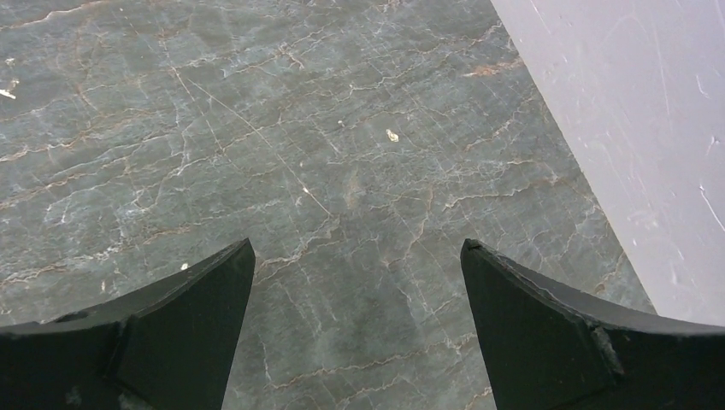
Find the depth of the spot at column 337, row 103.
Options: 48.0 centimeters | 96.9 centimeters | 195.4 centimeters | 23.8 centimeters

23.8 centimeters

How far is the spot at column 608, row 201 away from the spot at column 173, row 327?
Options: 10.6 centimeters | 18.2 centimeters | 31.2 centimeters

31.2 centimeters

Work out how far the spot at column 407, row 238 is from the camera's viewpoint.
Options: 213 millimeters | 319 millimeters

213 millimeters

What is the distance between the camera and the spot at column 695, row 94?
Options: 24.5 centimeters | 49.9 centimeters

24.5 centimeters

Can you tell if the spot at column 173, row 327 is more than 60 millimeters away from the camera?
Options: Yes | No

Yes

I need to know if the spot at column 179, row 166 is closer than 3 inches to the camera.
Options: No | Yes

No

